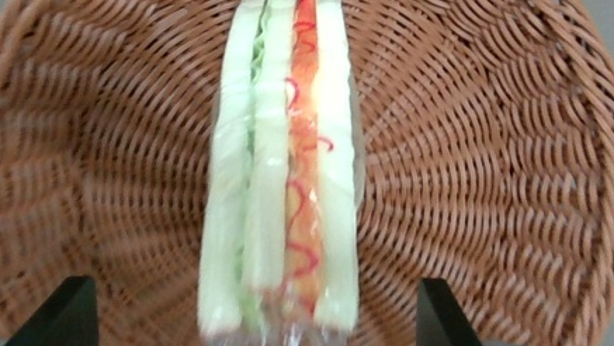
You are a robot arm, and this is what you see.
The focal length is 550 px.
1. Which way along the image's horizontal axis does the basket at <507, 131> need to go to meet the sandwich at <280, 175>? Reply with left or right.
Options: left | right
left
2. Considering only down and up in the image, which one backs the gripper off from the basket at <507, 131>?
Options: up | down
down
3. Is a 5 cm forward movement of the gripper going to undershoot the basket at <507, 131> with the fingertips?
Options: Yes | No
Yes
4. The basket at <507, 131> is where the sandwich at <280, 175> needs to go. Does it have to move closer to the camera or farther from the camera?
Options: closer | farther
farther
